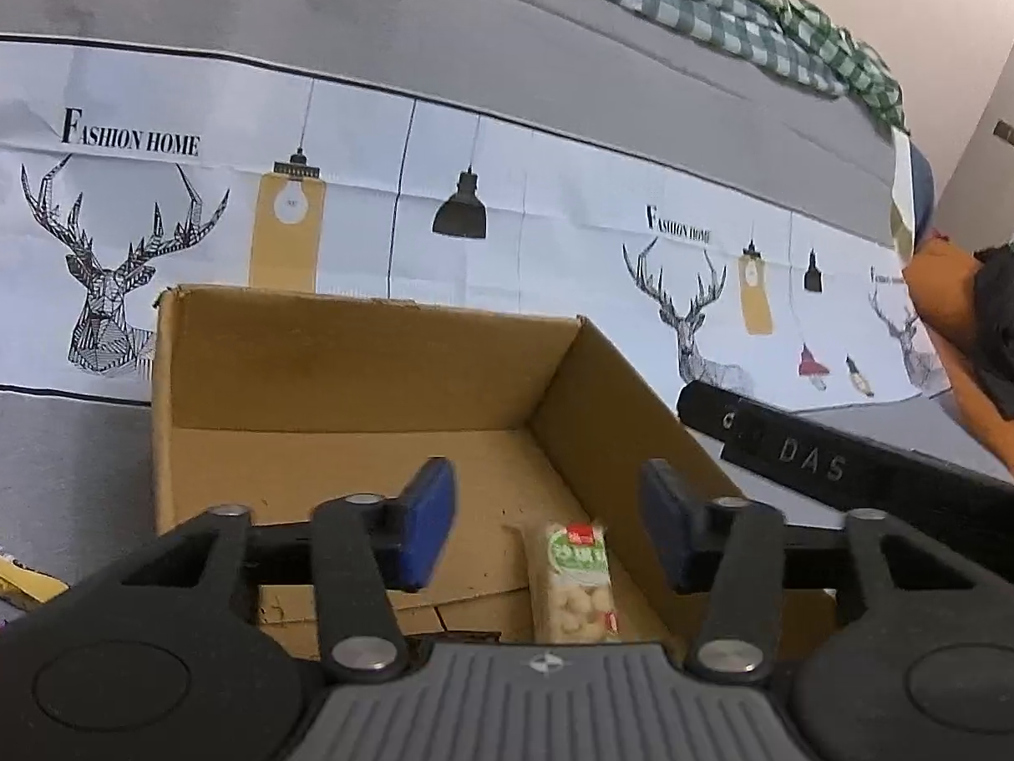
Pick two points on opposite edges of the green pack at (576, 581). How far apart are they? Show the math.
True span ≈ 4.6 cm
Edge pixels: (528, 588), (610, 577)
Apparent span = sqrt((610 - 528)^2 + (588 - 577)^2) = 83 px
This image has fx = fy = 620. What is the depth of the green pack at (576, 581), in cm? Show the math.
Depth = focal length * true span / apparent span = 620 * 4.6 / 83 = 34.4 cm
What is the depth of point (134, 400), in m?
0.345
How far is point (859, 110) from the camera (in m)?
1.000
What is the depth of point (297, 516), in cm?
31.4
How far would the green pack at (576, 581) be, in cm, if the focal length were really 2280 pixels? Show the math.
Depth = focal length * true span / apparent span = 2280 * 4.6 / 83 = 126.4 cm
